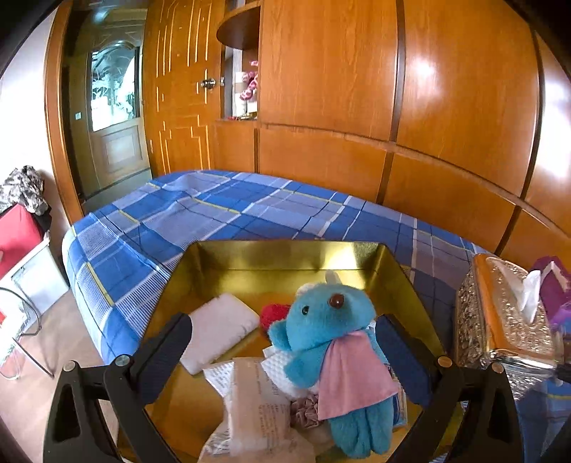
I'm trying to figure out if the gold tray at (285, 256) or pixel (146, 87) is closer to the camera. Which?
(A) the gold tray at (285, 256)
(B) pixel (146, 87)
A

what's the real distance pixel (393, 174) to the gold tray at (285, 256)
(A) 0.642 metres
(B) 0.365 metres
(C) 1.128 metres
B

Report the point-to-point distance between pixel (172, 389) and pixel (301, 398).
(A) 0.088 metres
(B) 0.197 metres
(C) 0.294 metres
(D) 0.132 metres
D

